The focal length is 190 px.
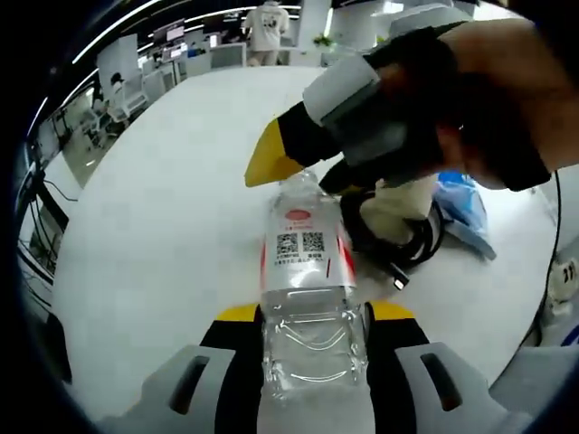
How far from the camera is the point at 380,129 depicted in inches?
2.83

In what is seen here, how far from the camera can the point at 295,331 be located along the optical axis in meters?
0.078

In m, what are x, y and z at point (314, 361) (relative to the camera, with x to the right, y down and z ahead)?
(0.003, 0.063, 0.072)

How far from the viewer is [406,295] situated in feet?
0.465

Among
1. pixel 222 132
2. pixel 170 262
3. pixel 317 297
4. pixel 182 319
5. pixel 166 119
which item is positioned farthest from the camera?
pixel 166 119

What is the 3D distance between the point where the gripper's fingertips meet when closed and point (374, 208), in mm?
92

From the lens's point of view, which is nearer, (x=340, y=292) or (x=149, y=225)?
(x=340, y=292)

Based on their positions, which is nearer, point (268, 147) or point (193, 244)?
point (268, 147)

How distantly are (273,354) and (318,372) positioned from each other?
2.3 cm

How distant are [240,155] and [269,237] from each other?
0.169m

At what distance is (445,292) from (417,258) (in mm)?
50

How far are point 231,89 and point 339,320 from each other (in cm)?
58.0

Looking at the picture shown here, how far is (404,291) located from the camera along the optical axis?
0.471 feet

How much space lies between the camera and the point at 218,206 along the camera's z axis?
176 millimetres

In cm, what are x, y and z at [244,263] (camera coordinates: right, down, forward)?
(-5.1, 3.3, 14.7)

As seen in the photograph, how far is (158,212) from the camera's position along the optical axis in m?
0.165

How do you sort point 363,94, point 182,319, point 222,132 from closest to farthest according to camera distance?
point 363,94 < point 182,319 < point 222,132

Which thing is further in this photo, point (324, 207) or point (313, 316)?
point (324, 207)

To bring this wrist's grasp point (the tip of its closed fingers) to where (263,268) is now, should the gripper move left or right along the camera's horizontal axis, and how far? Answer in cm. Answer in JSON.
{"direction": "left", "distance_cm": 2.0}

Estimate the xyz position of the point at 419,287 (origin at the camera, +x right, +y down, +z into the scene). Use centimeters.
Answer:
(10.1, 5.8, 14.6)

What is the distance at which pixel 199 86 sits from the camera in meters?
0.466

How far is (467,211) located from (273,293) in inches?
8.69

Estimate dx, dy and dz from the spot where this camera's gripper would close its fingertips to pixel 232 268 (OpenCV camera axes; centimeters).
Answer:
(-5.7, -1.4, 1.9)

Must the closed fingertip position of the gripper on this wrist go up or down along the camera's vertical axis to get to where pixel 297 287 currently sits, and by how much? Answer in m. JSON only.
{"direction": "up", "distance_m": 0.020}

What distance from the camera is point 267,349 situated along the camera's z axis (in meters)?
0.078

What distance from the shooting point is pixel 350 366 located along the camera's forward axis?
0.069 m
